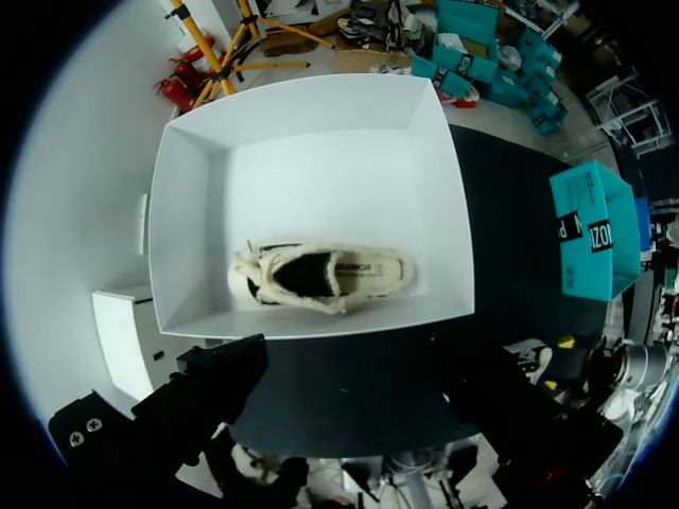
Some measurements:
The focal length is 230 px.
How far would I have to move to get from the surface at <363, 264> to the surface at <421, 164> in a straight line? Measure in cm.
17.6 cm.

Please determine how far apart the surface at <268, 317> and the surface at <283, 273> are. Measure in cm.
6.8 cm.

Distance, the surface at <411, 132> to the surface at <352, 267>? Measure in cm.
24.9 cm.

Which sits in front relative to the camera, the surface at <283, 273> or the surface at <411, 132>?
The surface at <283, 273>.

distance camera the surface at <363, 264>
Measure in cm.
31.8 cm.

How far does the surface at <352, 267> lie from the point of view of this shot? Measure in cm.
31.8 cm.

